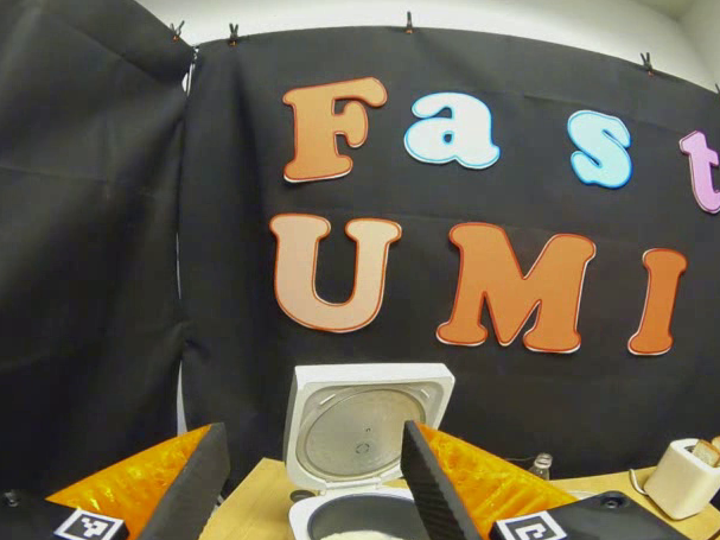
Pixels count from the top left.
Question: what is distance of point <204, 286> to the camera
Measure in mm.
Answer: about 996 mm

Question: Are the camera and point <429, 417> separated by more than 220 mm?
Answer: yes

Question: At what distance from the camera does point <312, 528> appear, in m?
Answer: about 0.425 m

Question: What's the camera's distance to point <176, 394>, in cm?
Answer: about 96.1 cm

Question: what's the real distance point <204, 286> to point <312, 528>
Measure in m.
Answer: about 0.779 m

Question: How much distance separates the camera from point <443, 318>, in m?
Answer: about 0.861 m

